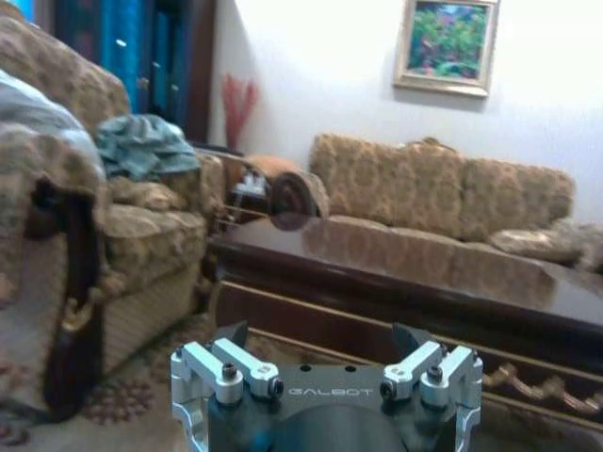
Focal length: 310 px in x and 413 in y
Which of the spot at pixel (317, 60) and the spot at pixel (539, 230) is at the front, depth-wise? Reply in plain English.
The spot at pixel (539, 230) is nearer.
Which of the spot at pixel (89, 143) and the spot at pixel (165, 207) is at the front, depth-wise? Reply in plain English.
The spot at pixel (89, 143) is nearer.
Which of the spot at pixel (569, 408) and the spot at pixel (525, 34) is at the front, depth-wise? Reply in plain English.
The spot at pixel (569, 408) is nearer.
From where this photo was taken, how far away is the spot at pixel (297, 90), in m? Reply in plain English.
It's about 3.00 metres away.
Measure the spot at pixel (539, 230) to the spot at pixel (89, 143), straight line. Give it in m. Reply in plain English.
Estimated: 2.86 metres.
